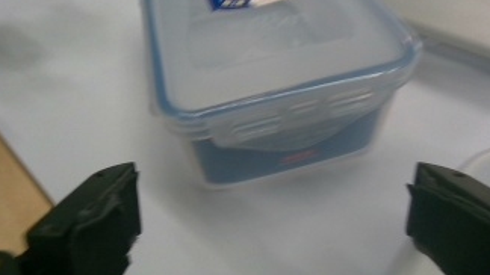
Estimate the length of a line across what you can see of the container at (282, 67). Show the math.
Real size ≈ 11.3 cm
Edges: (153, 82), (404, 82)
Size in the image = 404 - 153 = 251 px
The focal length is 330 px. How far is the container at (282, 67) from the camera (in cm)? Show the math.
Distance from the camera = focal length * real size / size in the image = 330 * 11.3 / 251 = 14.9 cm
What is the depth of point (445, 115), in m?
0.208
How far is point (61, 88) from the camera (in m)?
0.268
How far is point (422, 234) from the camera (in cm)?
8.7
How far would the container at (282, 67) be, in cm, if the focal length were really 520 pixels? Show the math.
Distance from the camera = focal length * real size / size in the image = 520 * 11.3 / 251 = 23.4 cm
